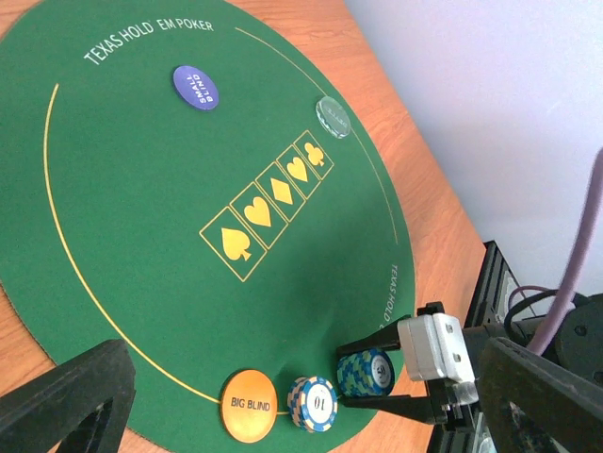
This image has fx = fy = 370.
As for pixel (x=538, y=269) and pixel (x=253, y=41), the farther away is pixel (x=538, y=269).
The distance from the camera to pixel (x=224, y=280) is 11.7 inches.
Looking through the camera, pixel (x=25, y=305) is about 8.0 inches away.
